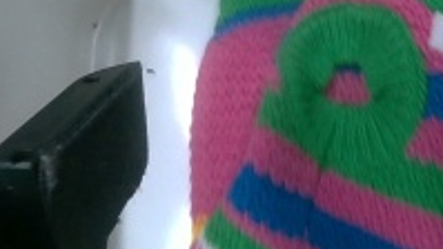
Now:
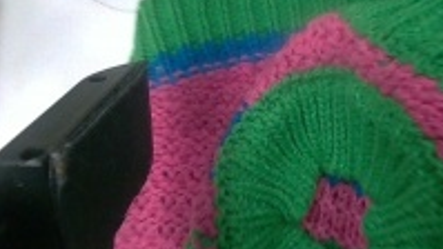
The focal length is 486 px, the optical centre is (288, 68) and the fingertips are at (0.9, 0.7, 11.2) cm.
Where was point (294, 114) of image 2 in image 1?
[318, 26]
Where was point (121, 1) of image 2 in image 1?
out of view
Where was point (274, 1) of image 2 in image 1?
out of view
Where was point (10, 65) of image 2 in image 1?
[139, 36]
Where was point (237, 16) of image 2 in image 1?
out of view
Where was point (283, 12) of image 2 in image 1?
out of view
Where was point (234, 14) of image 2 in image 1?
out of view
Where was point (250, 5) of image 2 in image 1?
out of view
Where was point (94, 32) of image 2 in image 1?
[191, 13]
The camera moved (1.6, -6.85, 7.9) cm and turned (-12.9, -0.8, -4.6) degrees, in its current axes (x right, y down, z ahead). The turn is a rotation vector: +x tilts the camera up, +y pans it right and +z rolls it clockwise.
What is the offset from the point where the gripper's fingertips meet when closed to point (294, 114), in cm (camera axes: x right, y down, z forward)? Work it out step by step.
In image 1: (318, 26)
Lens distortion: small
Without the rotation = (318, 26) rotated by (12.9, 0.8, 4.6) degrees = (334, -85)
Shift in y = -85 − 114 = -199 px
Pixels from centre = -85 − 68 = -153 px
Depth = (focal length × move down − pixels from centre × move ahead) ÷ shift = (486 × (-6.85) − (-153) × 7.9) ÷ (-199) = (-3329.1 − (-1208.7)) ÷ (-199) = -2120.4 ÷ (-199) = 10.7 cm
Right of the camera = (x − centre x) × depth ÷ focal length = (294 − 288) × 10.7 ÷ 486 = 0.1 cm
Down from the camera = (y − centre y) × depth ÷ focal length = (114 − 68) × 10.7 ÷ 486 = 1.0 cm
Offset = (right, down, depth) − fingertips = (0.1, 1.0, 10.7) − (0.9, 0.7, 11.2) = (-0.8, 0.3, -0.5) cm
If I closed now, would that point be between the fingertips? yes
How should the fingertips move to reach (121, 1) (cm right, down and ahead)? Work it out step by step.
In image 1: out of view, so can't triangulate
Estimated depth ≈ 13.4 cm
Right of the camera = (x − centre x) × depth ÷ focal length = (121 − 288) × 13.4 ÷ 486 = -4.6 cm
Down from the camera = (y − centre y) × depth ÷ focal length = (1 − 68) × 13.4 ÷ 486 = -1.8 cm
Offset = (right, down, depth) − fingertips = (-4.6, -1.8, 13.4) − (0.9, 0.7, 11.2) = (-5.5, -2.5, 2.2) cm
If I closed now, would that point be between the fingertips? no
